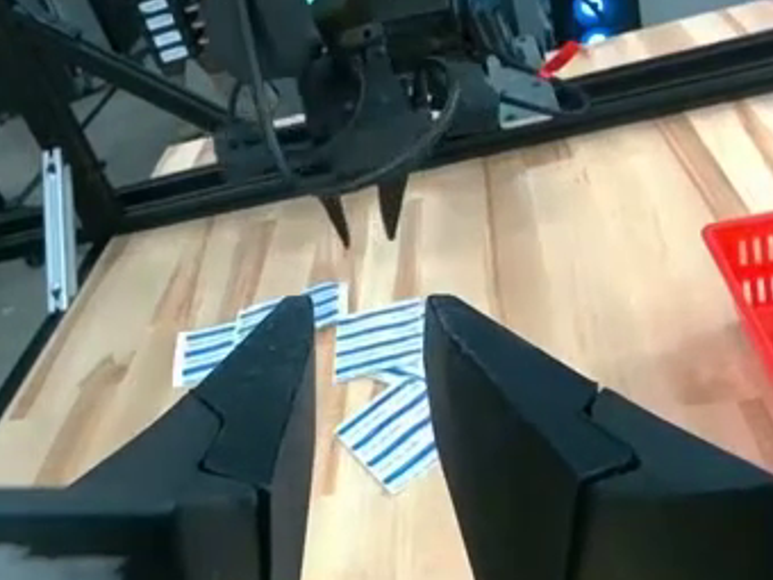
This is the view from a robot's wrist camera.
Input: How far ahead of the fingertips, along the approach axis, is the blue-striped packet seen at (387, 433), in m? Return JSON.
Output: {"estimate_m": 0.255}
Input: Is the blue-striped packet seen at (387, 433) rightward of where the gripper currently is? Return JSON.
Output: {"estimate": true}
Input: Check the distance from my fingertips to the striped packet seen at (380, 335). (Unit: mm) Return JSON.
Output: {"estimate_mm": 393}
